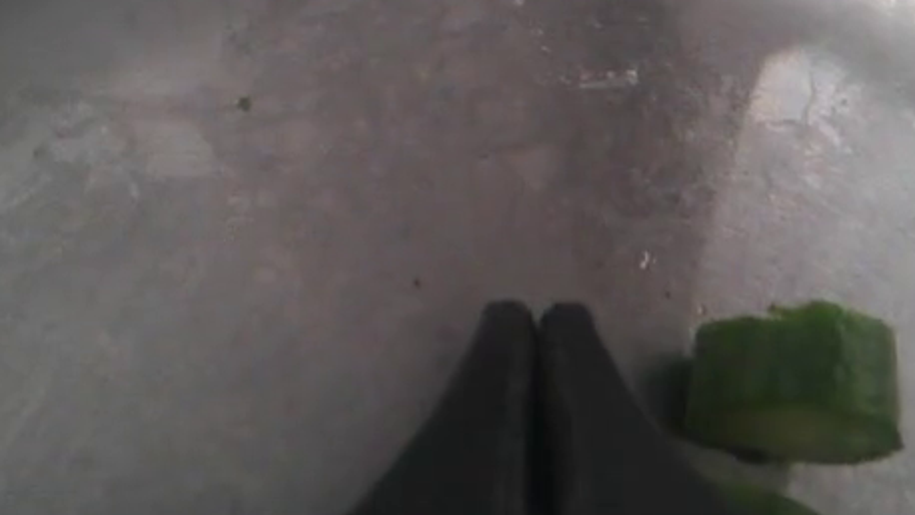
> Give your best guess for how wide the vegetable at <792, 386> is. In m, please. Return JSON.
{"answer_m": 0.026}
> I'm trying to tell which is farther from the camera, the vegetable at <792, 386> or the plate. Return JSON.
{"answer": "plate"}
